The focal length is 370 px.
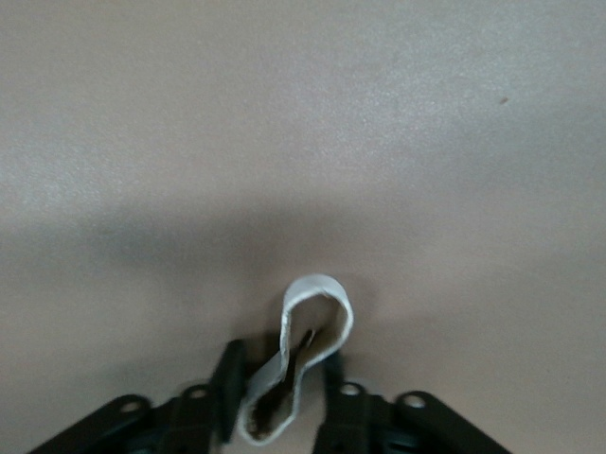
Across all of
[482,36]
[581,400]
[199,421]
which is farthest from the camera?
[581,400]

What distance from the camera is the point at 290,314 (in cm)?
13.7

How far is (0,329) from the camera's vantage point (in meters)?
0.150

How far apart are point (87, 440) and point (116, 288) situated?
0.064 m

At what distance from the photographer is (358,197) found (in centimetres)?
13.9

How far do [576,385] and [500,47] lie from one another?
13.8cm

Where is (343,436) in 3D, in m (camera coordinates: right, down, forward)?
(0.009, 0.051, 0.088)

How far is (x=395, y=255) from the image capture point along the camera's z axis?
0.143 m

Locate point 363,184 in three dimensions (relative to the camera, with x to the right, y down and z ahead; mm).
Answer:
(22, -16, 139)

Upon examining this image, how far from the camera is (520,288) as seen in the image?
0.474 ft

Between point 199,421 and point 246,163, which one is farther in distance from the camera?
point 246,163

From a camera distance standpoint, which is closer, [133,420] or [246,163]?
[133,420]

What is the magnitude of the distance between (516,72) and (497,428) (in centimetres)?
14.4

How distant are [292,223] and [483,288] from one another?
0.080 m

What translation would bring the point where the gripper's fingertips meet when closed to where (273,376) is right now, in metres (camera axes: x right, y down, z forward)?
(-0.001, -0.005, -0.029)

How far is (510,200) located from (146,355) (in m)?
0.158

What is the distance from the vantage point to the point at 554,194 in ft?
0.455

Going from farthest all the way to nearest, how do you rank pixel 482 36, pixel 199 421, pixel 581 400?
pixel 581 400
pixel 482 36
pixel 199 421

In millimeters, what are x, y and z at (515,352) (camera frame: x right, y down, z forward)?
(86, 51, 149)

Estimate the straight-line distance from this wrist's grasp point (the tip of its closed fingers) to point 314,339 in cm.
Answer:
3.2

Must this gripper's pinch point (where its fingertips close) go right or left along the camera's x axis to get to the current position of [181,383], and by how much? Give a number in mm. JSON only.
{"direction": "left", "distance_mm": 41}

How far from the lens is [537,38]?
130mm

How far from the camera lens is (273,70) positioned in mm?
133

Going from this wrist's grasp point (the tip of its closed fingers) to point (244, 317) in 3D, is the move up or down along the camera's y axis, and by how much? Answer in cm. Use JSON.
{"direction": "up", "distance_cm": 2.4}

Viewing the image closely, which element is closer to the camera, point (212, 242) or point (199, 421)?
point (199, 421)

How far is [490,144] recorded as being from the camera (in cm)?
13.6

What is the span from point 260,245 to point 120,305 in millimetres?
63
